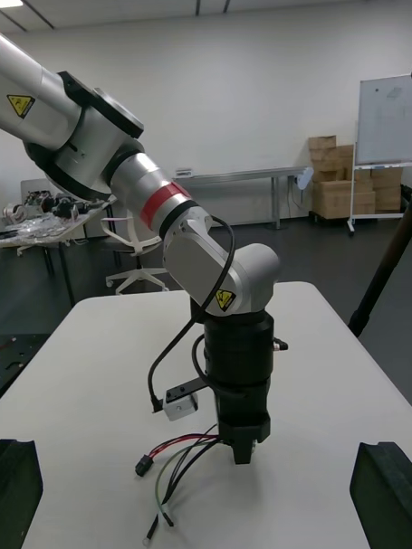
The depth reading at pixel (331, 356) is 0.7 m.
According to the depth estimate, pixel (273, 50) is 4.6 m from the camera.
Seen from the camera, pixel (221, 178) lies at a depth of 5.0 m.
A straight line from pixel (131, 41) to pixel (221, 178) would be 2.1 m long.
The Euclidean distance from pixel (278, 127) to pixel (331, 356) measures 4.8 m.
